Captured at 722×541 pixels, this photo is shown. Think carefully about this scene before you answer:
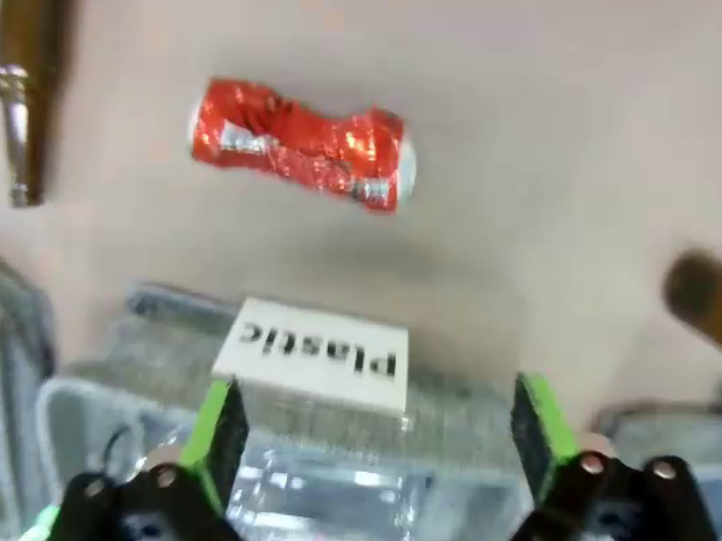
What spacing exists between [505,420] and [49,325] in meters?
0.34

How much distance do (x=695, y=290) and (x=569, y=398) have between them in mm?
121

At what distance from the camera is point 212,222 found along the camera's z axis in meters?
0.31

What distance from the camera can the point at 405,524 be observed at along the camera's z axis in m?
0.35

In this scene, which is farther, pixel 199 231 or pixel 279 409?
pixel 199 231

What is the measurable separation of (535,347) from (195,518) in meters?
0.29

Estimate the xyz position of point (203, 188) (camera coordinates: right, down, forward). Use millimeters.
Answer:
(-102, -53, 306)

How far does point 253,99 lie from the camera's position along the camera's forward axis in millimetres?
259

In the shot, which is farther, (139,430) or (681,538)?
(139,430)

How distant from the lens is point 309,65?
286mm

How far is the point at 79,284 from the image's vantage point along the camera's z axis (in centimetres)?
32.4

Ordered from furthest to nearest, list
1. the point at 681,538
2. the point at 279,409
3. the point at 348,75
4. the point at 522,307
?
the point at 522,307 → the point at 348,75 → the point at 279,409 → the point at 681,538

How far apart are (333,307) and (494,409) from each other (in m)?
0.12

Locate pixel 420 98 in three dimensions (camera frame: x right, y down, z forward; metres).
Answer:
(0.037, -0.106, 0.289)

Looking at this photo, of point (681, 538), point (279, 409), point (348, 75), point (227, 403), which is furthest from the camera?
point (348, 75)

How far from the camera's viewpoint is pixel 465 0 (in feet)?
0.90

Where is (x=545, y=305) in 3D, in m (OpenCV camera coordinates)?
(0.125, 0.024, 0.317)

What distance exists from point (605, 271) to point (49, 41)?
40.8 cm

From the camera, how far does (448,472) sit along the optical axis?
9.12 inches

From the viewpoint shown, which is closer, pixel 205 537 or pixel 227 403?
pixel 205 537

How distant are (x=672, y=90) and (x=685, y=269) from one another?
0.415ft

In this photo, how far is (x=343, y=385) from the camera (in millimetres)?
266

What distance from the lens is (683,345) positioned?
0.32 m
